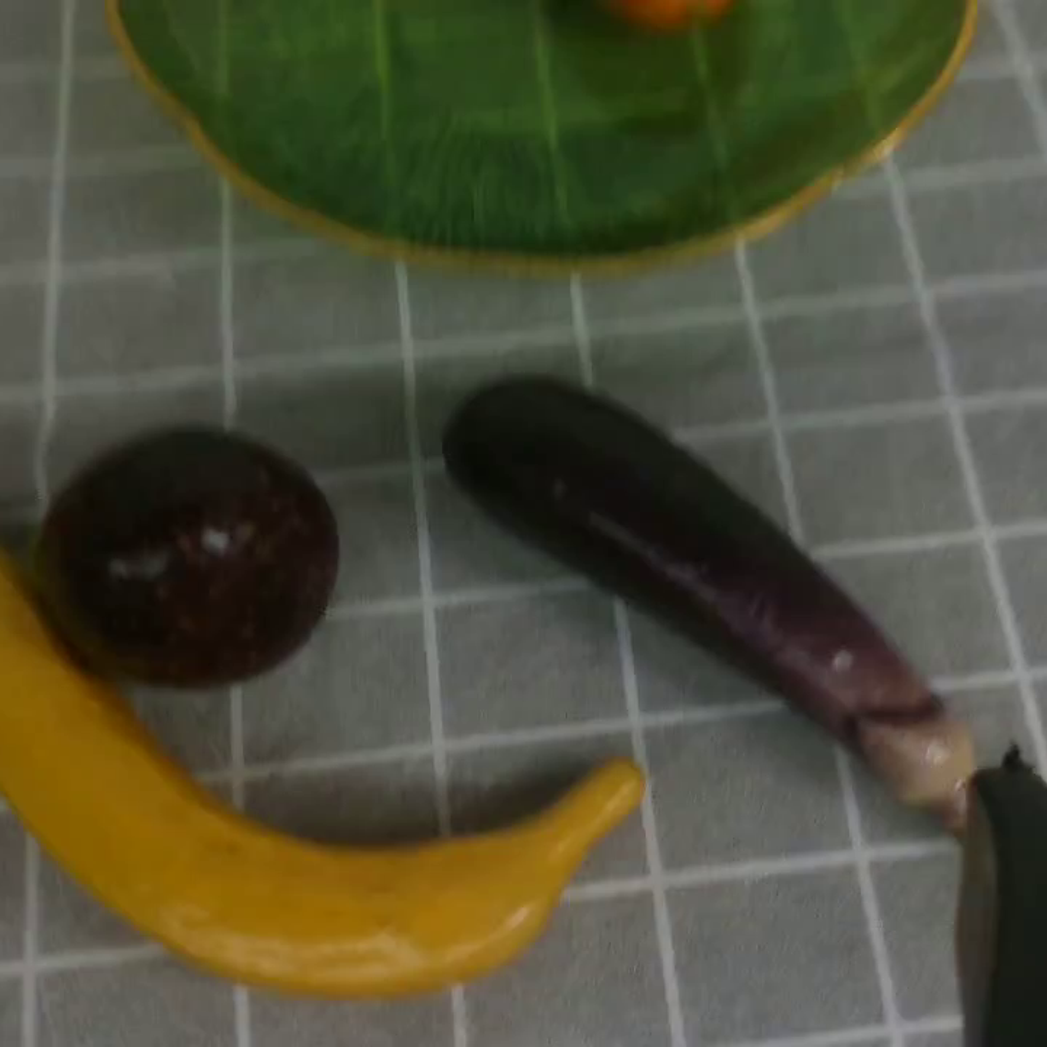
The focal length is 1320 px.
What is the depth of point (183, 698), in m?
0.325
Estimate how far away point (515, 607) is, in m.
0.332
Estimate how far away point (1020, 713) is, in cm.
31.8
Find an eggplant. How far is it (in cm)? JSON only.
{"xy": [566, 467], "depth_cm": 30.7}
